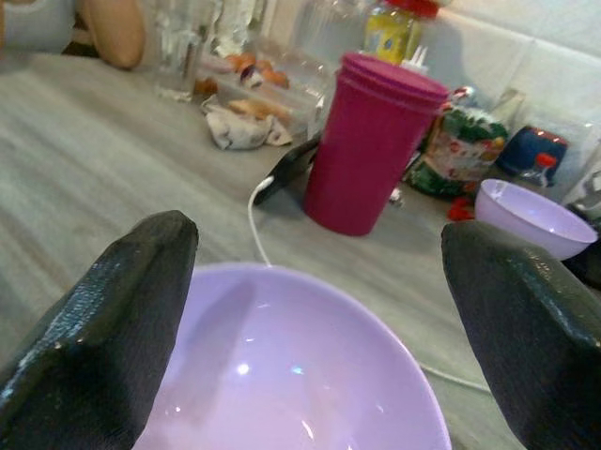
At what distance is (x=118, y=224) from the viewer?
11.78 inches

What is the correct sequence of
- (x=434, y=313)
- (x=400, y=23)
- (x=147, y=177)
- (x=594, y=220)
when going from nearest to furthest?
(x=434, y=313)
(x=147, y=177)
(x=594, y=220)
(x=400, y=23)

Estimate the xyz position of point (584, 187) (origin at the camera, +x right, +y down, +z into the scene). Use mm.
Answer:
(393, -40, 517)

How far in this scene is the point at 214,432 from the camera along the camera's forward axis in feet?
0.620

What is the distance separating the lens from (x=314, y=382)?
21.3 cm

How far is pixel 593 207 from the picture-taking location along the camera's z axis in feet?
1.645

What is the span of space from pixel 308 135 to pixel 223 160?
0.621 ft

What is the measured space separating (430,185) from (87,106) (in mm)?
473

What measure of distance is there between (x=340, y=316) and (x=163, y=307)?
0.159 meters

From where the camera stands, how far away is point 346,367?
21.7 centimetres

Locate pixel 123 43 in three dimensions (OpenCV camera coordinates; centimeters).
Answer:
(-28.2, -27.9, 61.3)

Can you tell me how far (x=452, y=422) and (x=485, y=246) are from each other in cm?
20.3

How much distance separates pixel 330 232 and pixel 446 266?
28.9cm

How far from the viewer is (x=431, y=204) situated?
538 mm

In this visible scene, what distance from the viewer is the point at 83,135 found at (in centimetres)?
40.8

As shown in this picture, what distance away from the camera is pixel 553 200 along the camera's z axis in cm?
54.5

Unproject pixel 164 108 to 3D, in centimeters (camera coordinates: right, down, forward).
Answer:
(-19.2, -15.6, 54.8)

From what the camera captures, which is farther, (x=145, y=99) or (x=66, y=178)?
(x=145, y=99)

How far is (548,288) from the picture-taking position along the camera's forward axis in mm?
63

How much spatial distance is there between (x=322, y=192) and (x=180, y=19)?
366mm

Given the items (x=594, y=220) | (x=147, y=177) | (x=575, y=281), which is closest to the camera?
(x=575, y=281)

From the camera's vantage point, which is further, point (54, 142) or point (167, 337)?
point (54, 142)

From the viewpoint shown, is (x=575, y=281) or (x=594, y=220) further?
(x=594, y=220)
